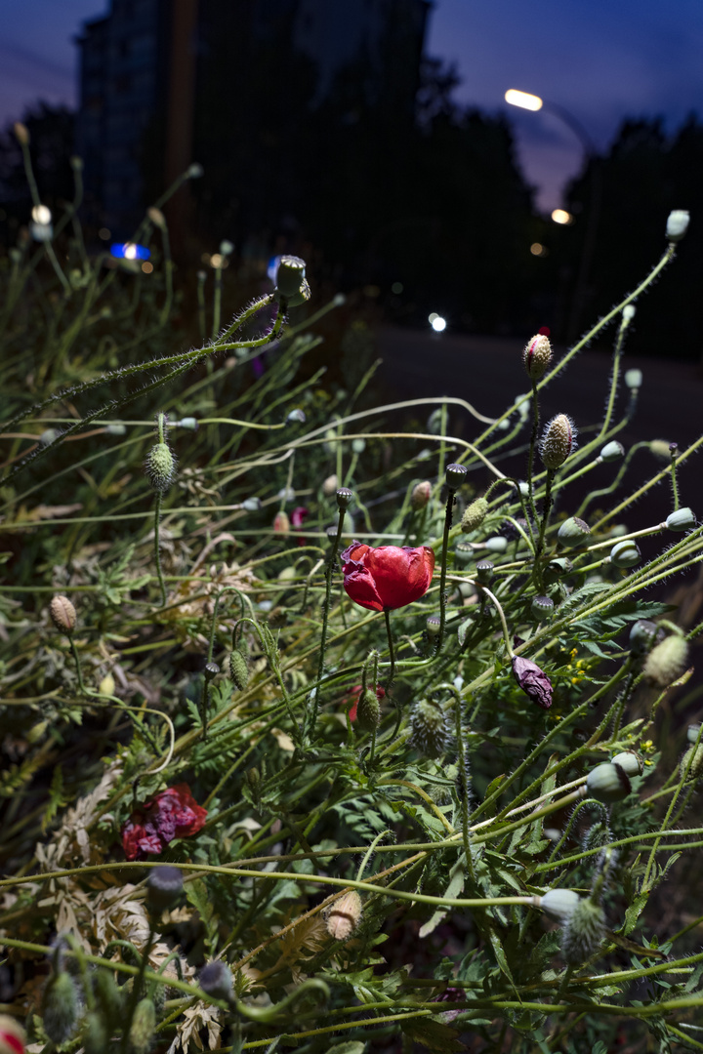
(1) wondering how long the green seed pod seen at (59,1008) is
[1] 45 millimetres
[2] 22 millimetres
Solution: 2
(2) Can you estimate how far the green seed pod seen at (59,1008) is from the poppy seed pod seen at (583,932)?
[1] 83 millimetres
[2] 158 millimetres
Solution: 2
